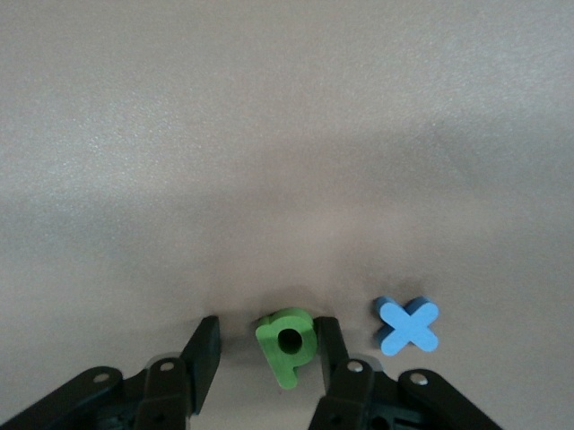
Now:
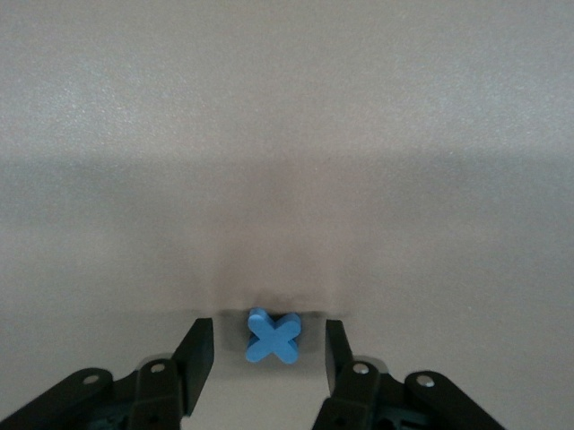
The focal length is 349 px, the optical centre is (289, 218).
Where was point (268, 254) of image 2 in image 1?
[389, 236]
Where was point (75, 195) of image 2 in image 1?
[177, 206]
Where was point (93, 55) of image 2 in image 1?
[181, 54]
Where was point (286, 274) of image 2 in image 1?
[411, 255]
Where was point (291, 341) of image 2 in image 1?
[427, 327]
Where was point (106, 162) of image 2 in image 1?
[206, 165]
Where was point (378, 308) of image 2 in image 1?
[515, 277]
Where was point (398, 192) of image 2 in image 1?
[524, 145]
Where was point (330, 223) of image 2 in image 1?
[453, 191]
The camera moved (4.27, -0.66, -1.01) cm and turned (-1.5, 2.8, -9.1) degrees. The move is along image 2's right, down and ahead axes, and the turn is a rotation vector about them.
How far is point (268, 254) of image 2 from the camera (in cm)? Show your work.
Same point in image 1: (389, 236)
Lens distortion: small
Corrected for the turn = (389, 236) rotated by (1.5, -2.8, 9.1) degrees = (367, 241)
Disparity in x = 367 - 268 = 99 px
Pixels from centre = 367 - 289 = 78 px
Depth = (focal length * move right - pixels from centre * move ahead) / disparity = (349 * 4.27 - 78 * (-1.01)) / 99 = (1490.23 - (-78.78)) / 99 = 1569.01 / 99 = 15.8 cm
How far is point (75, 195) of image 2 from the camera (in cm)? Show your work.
Same point in image 1: (177, 206)
Lens distortion: small
Corrected for the turn = (177, 206) rotated by (1.5, -2.8, 9.1) degrees = (162, 177)
Disparity in x = 162 - 75 = 87 px
Pixels from centre = 162 - 289 = -127 px
Depth = (focal length * move right - pixels from centre * move ahead) / disparity = (349 * 4.27 - (-127) * (-1.01)) / 87 = (1490.23 - 128.27) / 87 = 1361.96 / 87 = 15.7 cm
